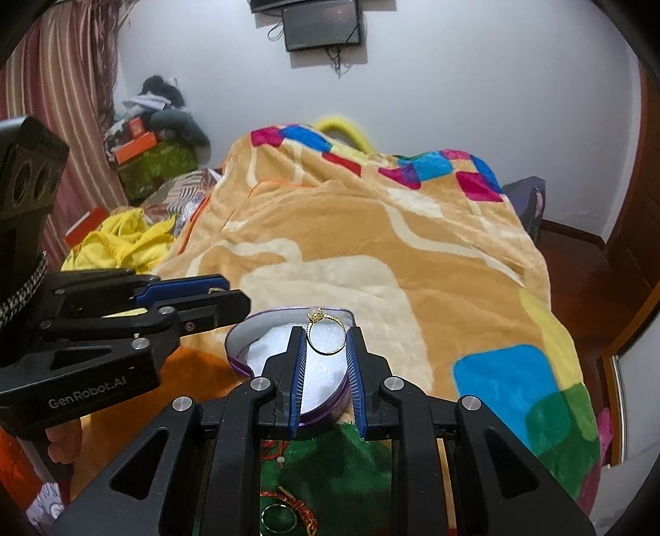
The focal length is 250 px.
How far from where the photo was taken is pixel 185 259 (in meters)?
0.34

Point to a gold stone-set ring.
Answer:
[326,335]

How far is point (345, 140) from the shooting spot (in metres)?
1.27

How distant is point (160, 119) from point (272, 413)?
1.76 m

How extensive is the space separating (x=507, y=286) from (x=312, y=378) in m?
0.23

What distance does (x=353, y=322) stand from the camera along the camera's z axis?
0.19 m

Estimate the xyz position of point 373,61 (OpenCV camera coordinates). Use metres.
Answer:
(0.261, -1.067, 0.939)

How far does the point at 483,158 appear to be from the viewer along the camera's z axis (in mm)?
1111

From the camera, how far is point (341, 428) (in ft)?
0.48

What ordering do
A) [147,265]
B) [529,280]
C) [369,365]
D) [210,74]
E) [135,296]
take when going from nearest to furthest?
[369,365], [135,296], [529,280], [147,265], [210,74]

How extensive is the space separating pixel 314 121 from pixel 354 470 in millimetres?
1506

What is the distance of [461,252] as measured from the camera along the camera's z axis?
27.0 cm

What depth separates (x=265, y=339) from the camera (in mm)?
202

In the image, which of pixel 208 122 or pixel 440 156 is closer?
pixel 440 156

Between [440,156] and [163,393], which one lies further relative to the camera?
[440,156]

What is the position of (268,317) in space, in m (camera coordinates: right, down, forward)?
(-0.044, 0.037, 0.205)

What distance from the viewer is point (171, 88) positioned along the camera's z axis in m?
1.16

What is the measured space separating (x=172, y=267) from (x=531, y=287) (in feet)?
1.90
